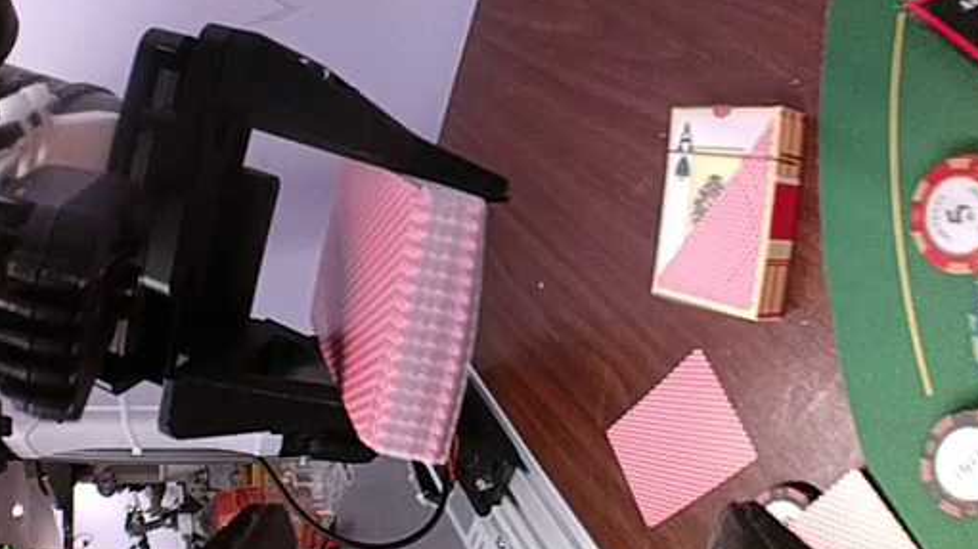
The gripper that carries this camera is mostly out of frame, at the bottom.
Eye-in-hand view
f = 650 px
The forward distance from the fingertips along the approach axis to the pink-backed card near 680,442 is 168mm.
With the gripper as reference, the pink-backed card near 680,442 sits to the right.
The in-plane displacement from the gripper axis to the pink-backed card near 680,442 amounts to 93mm to the right and 149mm down.
